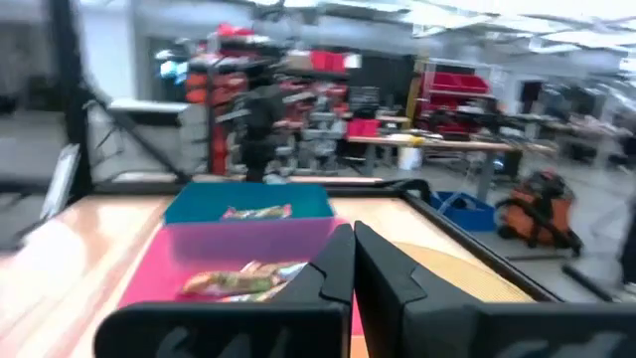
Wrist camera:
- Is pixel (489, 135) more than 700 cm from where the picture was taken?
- no
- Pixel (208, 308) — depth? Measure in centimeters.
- 3.5 cm
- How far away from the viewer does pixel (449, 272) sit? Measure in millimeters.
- 479 mm
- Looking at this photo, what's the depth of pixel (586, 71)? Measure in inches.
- 179.7 in
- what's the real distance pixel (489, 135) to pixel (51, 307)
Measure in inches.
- 139.1 in
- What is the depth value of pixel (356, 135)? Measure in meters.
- 2.394 m
